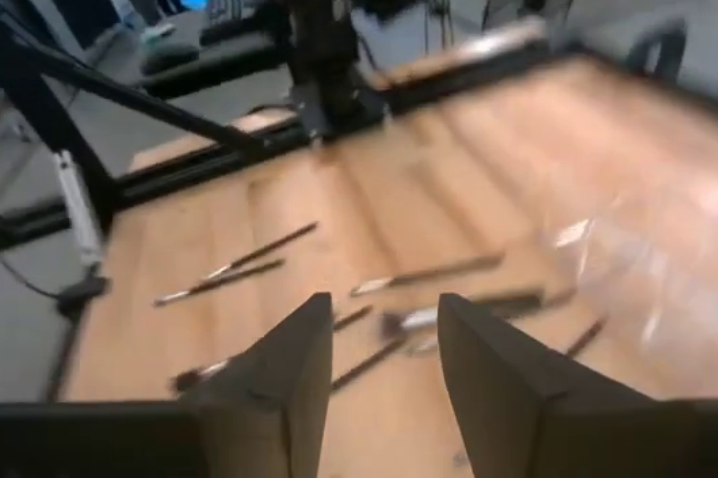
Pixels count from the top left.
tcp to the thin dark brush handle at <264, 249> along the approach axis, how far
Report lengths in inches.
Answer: 13.8
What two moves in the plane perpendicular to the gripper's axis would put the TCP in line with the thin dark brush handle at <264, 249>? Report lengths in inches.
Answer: 4.0 to the left, then 5.0 down
